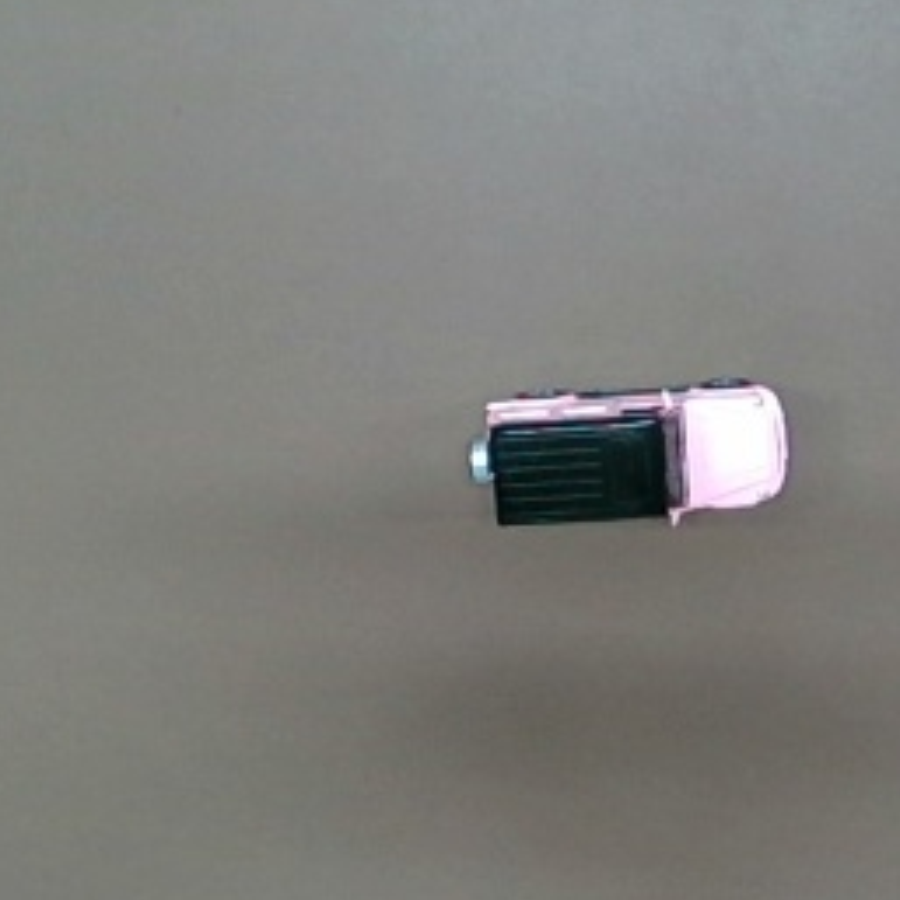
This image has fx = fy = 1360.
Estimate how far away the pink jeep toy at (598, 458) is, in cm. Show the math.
Real size ≈ 13.0 cm
Opposite edges: (470, 468), (784, 444)
Apparent size = √((784 - 470)² + (468 - 444)²) = 315 px
Depth = focal length · real size / apparent size = 1360 · 13.0 / 315 = 56.1 cm
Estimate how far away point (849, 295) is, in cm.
58.0
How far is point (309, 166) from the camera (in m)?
0.576
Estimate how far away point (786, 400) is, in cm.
58.9
